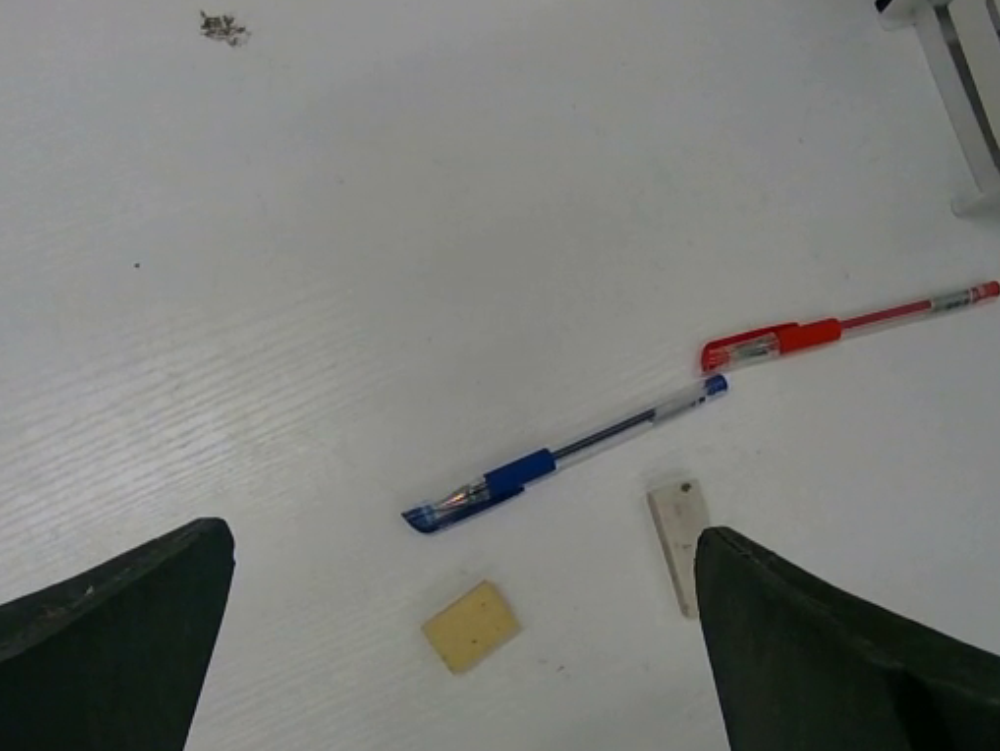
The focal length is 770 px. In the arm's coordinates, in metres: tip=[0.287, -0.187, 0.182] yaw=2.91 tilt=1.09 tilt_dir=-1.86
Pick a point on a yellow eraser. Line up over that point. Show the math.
Yellow eraser: pixel (480, 620)
Spot straight below the gripper: (426, 573)
Error right in the picture ≈ 0.021 m
Error up in the picture ≈ -0.018 m
Picture right, in the arm's axes = (cos(yaw), sin(yaw)) = (cos(2.91), sin(2.91)) = (-0.973, 0.230)
Picture up, in the arm's axes = (-sin(yaw), cos(yaw)) = (-0.230, -0.973)
Move = error right × picture right + error up × picture up = 0.021 × (-0.973, 0.230) + (-0.018) × (-0.230, -0.973) = (-0.016, 0.022) m
Goal = tip + move = (0.287, -0.187) + (-0.016, 0.022) = (0.271, -0.165) m
Length of the move = √((-0.016)² + 0.022²) = 0.027 m
Already lined up (within 0.02 m)? 0.027 ≥ 0.02, so no
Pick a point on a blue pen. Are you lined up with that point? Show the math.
Blue pen: pixel (505, 482)
Spot straight below the gripper: (426, 573)
Error right in the picture ≈ 0.031 m
Error up in the picture ≈ 0.036 m
Picture right, in the arm's axes = (cos(yaw), sin(yaw)) = (cos(2.91), sin(2.91)) = (-0.973, 0.230)
Picture up, in the arm's axes = (-sin(yaw), cos(yaw)) = (-0.230, -0.973)
Move = error right × picture right + error up × picture up = 0.031 × (-0.973, 0.230) + 0.036 × (-0.230, -0.973) = (-0.038, -0.028) m
Goal = tip + move = (0.287, -0.187) + (-0.038, -0.028) = (0.249, -0.215) m
Length of the move = √((-0.038)² + (-0.028)²) = 0.047 m
Lined up (within 0.02 m)? 0.047 ≥ 0.02, so no
